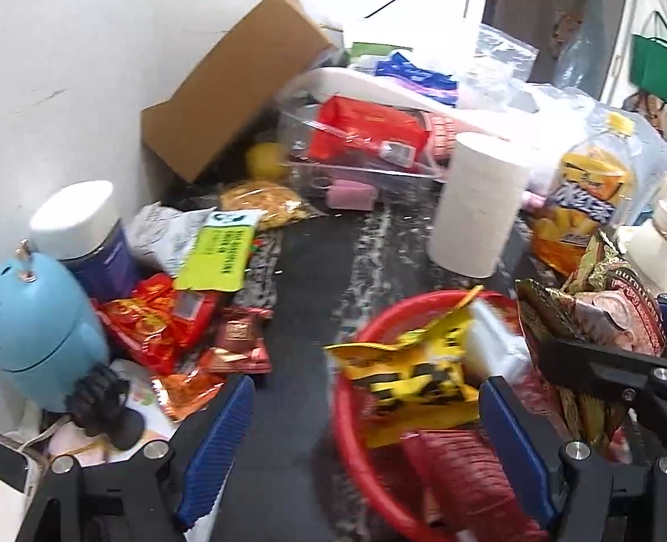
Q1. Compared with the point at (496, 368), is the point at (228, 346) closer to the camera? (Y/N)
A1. N

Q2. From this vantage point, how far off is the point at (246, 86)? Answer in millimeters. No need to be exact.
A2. 330

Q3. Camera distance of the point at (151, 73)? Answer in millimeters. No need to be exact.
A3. 344

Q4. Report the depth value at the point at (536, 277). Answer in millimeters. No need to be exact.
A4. 350

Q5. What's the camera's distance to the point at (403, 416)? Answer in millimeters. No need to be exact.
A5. 157

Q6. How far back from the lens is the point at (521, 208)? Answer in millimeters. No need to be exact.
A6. 465

